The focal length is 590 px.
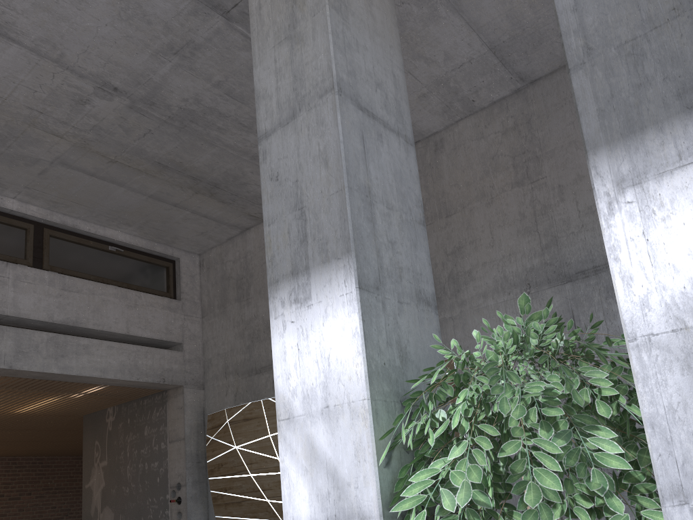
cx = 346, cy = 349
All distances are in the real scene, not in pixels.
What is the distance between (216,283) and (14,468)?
8452 millimetres

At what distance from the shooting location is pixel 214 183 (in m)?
6.46

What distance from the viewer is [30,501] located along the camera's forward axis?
1325 cm

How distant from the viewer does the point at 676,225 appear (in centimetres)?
131

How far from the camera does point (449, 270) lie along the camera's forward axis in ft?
18.5

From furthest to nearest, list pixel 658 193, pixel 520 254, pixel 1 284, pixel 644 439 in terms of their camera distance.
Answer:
1. pixel 1 284
2. pixel 520 254
3. pixel 644 439
4. pixel 658 193

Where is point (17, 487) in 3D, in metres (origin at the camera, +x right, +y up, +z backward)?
(-7.26, -3.05, -13.09)

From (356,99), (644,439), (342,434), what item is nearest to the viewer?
(644,439)

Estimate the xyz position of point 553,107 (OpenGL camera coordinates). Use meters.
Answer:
(1.81, 2.11, -5.19)

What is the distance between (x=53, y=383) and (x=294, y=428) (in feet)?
18.8

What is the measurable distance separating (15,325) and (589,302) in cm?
575

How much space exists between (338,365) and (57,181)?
5.48 m

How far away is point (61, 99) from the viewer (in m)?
4.97

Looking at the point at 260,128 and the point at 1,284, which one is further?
the point at 1,284

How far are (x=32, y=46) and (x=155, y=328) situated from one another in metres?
3.61

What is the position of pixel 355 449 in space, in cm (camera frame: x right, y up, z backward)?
(3, -30, -180)

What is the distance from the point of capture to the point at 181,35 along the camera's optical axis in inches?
174

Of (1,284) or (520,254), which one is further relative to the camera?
(1,284)

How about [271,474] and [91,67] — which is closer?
[91,67]

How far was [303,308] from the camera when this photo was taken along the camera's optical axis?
2019 millimetres

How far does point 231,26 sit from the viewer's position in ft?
14.4

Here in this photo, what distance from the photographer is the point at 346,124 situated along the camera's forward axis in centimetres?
205

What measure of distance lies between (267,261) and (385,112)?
751mm
